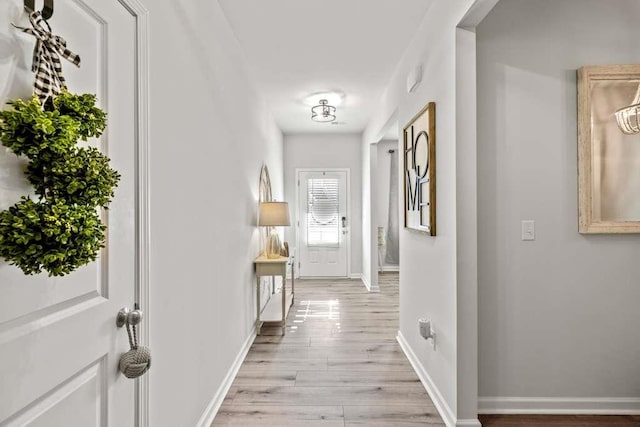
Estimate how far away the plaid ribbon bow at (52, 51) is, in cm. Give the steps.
Edge pixels: (16, 27), (66, 84)
True span ~ 17.5 cm
Span in pixels = sqrt((66 - 16)**2 + (84 - 27)**2) = 76 px
Focal length ~ 370 px
Depth = focal length * true span / span in pixels = 370 * 17.5 / 76 = 85.2 cm
